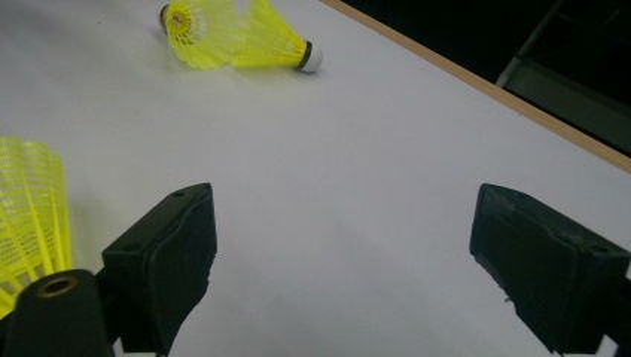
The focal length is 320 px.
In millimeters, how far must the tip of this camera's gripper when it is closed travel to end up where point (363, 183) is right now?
118

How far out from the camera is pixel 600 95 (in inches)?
53.12

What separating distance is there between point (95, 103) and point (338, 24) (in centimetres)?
31.1

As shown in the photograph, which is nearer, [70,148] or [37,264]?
[37,264]

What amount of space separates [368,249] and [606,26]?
5.443ft

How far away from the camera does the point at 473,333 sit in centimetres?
16.9

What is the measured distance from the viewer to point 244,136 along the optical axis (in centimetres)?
23.3

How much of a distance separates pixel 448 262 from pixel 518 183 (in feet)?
0.406

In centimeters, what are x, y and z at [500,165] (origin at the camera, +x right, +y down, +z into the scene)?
(16.2, -1.1, 28.1)

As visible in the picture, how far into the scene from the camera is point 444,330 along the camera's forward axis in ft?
0.546

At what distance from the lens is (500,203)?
8.5 cm

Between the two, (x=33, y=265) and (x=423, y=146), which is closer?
(x=33, y=265)

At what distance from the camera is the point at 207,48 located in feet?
0.909

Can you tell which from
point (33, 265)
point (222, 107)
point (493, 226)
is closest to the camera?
point (493, 226)

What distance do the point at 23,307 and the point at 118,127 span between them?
0.607 ft

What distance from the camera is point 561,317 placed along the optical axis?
2.63 inches

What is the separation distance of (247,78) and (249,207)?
142 mm

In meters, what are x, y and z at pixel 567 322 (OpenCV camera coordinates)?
(0.052, 0.029, 0.066)

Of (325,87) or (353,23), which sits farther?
(353,23)

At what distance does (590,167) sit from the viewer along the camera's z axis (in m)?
0.314

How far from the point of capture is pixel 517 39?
1.382 metres

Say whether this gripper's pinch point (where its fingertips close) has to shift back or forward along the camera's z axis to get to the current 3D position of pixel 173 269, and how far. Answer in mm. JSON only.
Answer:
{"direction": "back", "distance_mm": 42}

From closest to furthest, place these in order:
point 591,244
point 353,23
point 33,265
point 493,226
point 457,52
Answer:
point 591,244 < point 493,226 < point 33,265 < point 353,23 < point 457,52

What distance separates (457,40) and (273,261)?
162.8cm

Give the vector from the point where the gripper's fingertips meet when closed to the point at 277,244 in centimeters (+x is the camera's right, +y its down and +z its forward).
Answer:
(-2.9, 3.0, 6.6)

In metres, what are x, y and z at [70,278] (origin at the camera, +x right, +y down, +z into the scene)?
(-0.045, 0.019, 0.060)

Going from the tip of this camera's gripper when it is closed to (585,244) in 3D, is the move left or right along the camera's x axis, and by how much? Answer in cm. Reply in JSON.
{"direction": "right", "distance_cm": 4.5}
